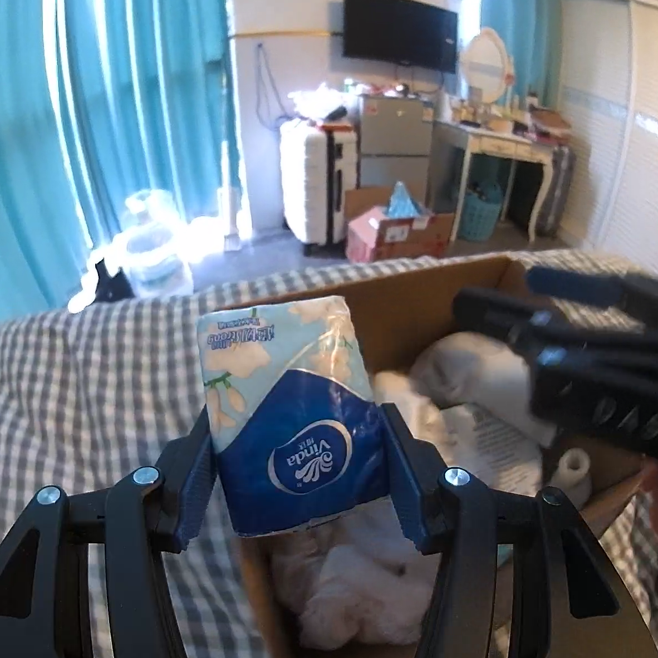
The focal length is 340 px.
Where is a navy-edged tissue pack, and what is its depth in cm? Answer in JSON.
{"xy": [294, 415], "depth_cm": 9.5}
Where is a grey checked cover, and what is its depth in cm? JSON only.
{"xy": [58, 397], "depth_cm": 25.6}
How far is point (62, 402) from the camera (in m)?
0.25
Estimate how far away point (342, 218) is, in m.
1.60
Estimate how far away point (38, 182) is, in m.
1.07
